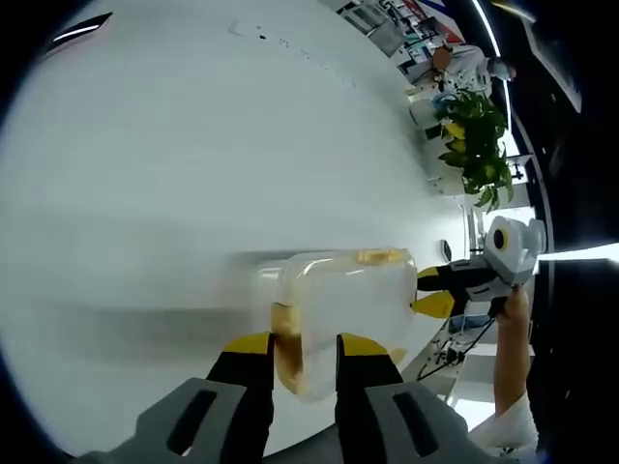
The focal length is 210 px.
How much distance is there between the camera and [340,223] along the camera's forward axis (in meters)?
0.251

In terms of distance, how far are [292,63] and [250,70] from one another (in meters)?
0.090

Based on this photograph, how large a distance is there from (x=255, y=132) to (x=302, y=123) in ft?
0.235

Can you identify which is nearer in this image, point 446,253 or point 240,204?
point 240,204

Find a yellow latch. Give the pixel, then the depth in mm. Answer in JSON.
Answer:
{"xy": [287, 353], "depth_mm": 105}

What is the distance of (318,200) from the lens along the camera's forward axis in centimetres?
23.1

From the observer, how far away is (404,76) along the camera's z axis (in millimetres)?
712

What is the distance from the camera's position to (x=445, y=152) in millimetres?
438

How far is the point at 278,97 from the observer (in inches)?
8.09

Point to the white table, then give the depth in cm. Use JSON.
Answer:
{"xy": [174, 164], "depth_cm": 13.4}

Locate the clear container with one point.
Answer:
(342, 295)

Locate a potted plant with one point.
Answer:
(476, 145)

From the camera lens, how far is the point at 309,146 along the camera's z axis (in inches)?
9.07

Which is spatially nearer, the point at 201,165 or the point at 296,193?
the point at 201,165

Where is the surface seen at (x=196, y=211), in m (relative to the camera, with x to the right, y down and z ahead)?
(-0.088, -0.022, 0.146)

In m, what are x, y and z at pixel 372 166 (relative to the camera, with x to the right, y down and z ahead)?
(0.111, -0.122, 0.319)

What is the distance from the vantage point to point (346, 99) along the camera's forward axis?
0.301 m

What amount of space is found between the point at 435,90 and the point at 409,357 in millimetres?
865

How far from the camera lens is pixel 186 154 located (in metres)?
0.140

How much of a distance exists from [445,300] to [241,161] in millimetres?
248

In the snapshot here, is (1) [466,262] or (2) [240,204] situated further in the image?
(1) [466,262]
